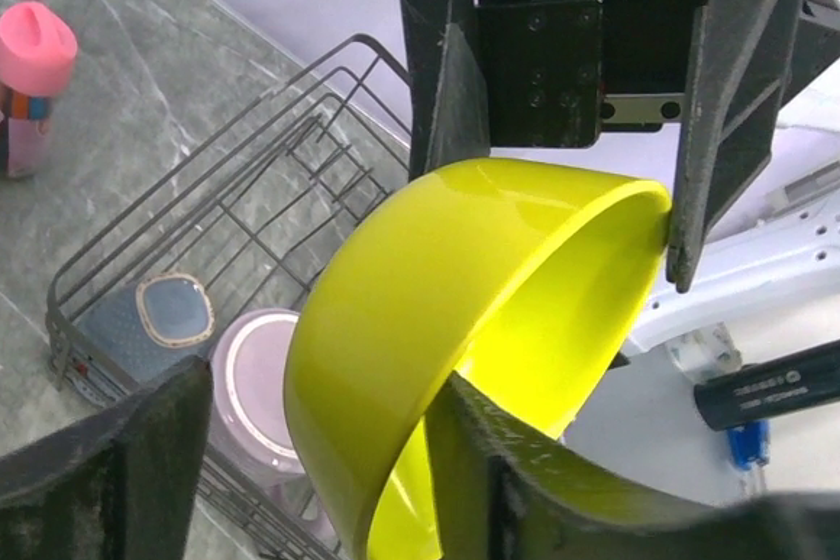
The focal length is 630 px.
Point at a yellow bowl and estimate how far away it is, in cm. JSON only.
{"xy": [484, 284], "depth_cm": 10.5}
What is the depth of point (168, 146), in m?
0.529
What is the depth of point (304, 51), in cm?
69.3
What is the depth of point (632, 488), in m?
0.075
